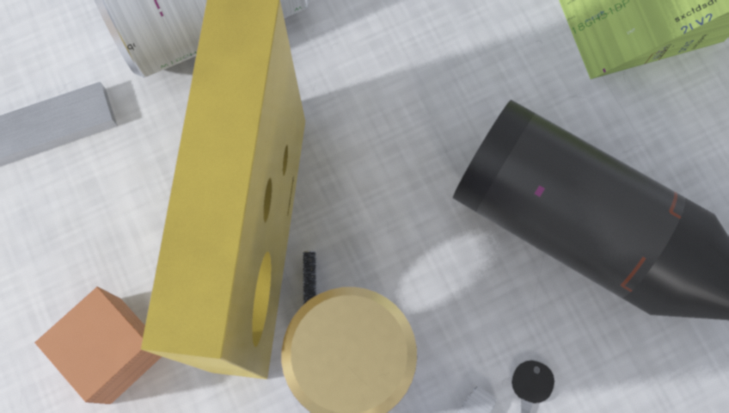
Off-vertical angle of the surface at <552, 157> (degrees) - 83 deg
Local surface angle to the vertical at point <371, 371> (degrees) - 90 deg
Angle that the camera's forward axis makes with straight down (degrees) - 15 deg
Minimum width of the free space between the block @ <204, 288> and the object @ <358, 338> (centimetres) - 2.0 cm
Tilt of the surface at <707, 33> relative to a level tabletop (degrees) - 90 deg
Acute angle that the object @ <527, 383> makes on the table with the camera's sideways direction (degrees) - 60 deg
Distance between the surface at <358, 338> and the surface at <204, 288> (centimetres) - 6.2 cm
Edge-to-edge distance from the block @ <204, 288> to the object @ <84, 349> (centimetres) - 2.6 cm
